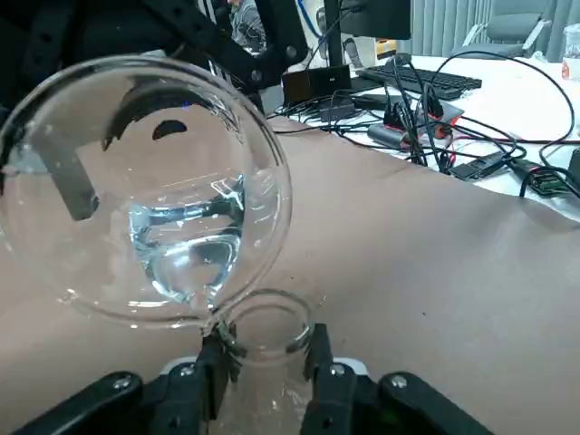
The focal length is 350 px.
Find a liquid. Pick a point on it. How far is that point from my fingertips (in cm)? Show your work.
Where the fingertips would meet: pixel (272, 342), depth ≈ 15.6 cm
Liquid: pixel (186, 245), depth ≈ 16.7 cm
Forward = object depth − fingertip depth = 16.7 − 15.6 = 1.1 cm
Right of the fingertips ≈ -4.2 cm
Down from the fingertips ≈ -4.2 cm
Distance = √(forward² + right² + down²) = √(1.1² + (-4.2)² + (-4.2)²) = 6.0 cm
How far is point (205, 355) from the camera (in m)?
0.121
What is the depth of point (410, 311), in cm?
32.5
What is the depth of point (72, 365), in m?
0.335
